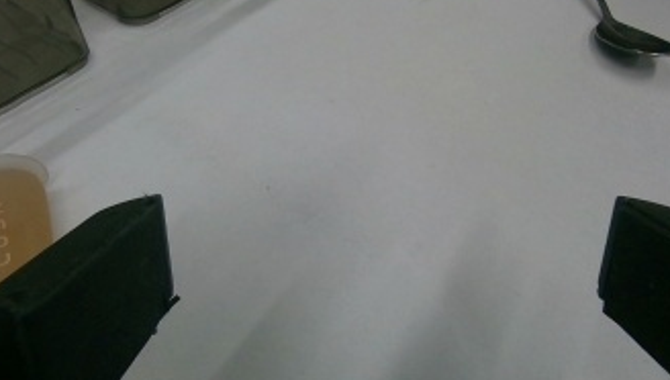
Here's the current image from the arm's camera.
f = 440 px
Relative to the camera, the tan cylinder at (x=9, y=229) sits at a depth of 12 cm.
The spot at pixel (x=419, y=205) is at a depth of 16 cm.
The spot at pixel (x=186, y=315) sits 13 cm from the camera.
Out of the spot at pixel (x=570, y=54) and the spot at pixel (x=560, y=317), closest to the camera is the spot at pixel (x=560, y=317).
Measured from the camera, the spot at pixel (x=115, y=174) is 15 cm away.
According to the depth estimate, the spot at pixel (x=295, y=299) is 13 cm from the camera.
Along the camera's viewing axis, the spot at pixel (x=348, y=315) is 13 cm out.
